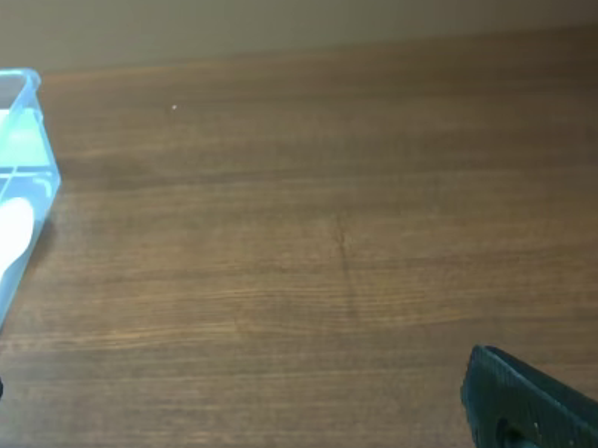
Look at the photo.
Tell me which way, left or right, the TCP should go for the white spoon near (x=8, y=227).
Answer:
left
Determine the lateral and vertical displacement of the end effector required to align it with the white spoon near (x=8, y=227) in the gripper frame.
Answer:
16.8 centimetres to the left and 10.4 centimetres down
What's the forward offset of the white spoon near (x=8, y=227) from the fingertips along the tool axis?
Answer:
24.3 centimetres
